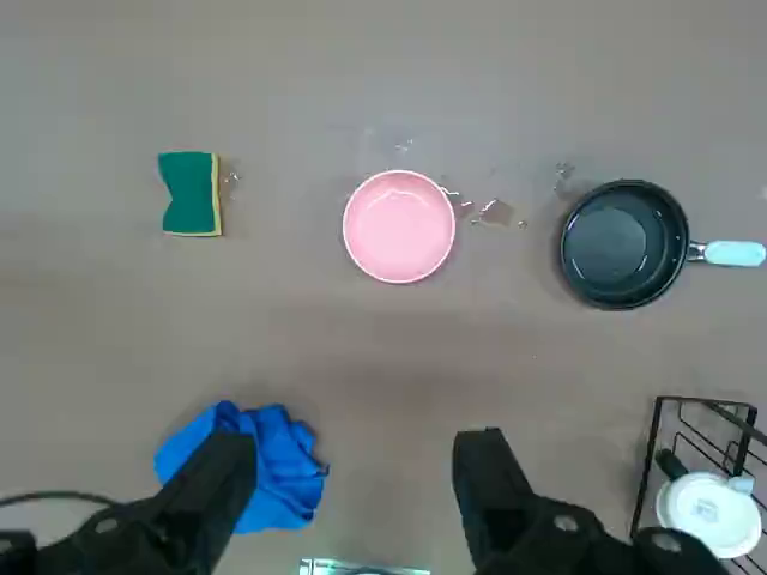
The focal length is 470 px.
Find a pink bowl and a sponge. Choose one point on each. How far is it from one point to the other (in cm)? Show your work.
Pink bowl: pixel (398, 215), depth ~ 59.1 cm
Sponge: pixel (189, 173), depth ~ 59.2 cm
Gap in the image plane ~ 27.3 cm
Depth gap = 59.2 - 59.1 = 0.1 cm
Straight-line distance = sqrt(gap in the image plane**2 + depth gap**2) = sqrt(27.3**2 + 0.1**2) = 27.3 cm
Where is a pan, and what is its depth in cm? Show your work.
Position in the image: (627, 246)
Opposite edges: (637, 180), (672, 284)
Size in pixels = sqrt((672 - 637)**2 + (284 - 180)**2) = 110 px
True size ~ 14.0 cm
Depth = focal length * true size / size in pixels = 470 * 14.0 / 110 = 59.8 cm
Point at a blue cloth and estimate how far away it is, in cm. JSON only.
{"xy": [291, 479], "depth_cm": 63.5}
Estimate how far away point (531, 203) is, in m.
0.598
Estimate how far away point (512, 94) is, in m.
0.576
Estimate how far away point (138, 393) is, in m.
0.660
